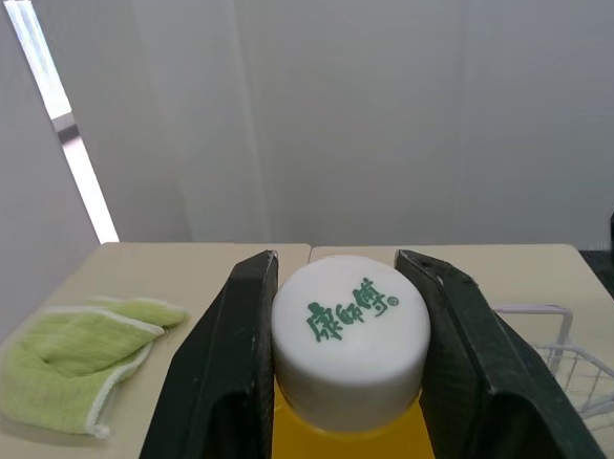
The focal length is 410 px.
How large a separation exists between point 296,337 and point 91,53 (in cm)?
89.5

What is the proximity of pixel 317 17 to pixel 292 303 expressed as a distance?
0.87 meters

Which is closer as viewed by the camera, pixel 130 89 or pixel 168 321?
pixel 168 321

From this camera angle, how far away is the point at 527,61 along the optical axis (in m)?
0.85

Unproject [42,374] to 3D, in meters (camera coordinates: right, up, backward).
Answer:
(-0.269, -0.148, -0.413)

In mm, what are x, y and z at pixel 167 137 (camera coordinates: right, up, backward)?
(-283, 187, -828)

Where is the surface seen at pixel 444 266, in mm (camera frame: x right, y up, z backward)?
(28, -8, -85)

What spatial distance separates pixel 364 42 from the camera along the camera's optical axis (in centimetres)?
84.8

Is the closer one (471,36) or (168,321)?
(168,321)

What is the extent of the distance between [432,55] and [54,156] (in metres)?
0.78

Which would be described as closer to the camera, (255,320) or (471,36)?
(255,320)

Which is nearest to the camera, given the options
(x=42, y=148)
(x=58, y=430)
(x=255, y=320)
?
(x=255, y=320)

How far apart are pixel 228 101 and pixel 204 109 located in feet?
0.21

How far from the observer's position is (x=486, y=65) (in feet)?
2.82

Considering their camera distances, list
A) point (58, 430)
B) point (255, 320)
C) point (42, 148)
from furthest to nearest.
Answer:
1. point (42, 148)
2. point (58, 430)
3. point (255, 320)

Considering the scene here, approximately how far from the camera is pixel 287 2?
2.681 feet

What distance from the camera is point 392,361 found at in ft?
0.23

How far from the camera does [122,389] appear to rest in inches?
17.90

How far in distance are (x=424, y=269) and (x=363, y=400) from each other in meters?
0.03

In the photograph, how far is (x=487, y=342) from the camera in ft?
0.21

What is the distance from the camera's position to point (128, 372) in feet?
1.47

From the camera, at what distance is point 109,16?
734 mm
